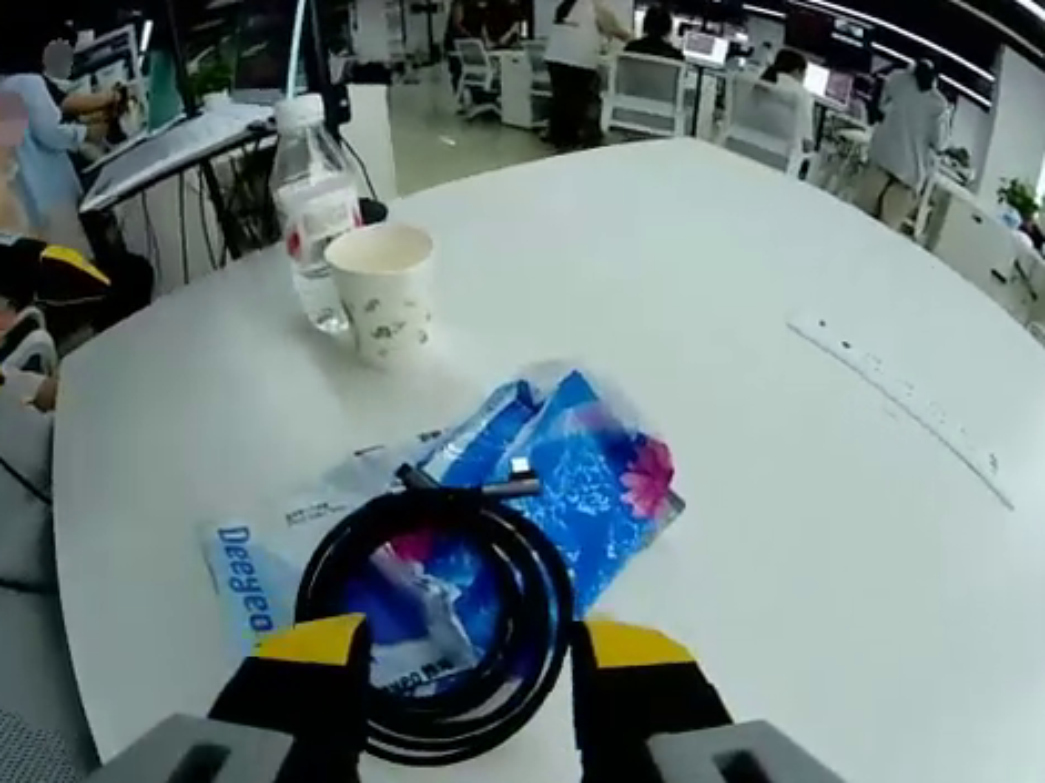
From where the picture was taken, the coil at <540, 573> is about 16.0 cm away.
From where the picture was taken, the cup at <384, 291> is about 26.5 cm away.
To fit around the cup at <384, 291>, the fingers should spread 5.8 cm.
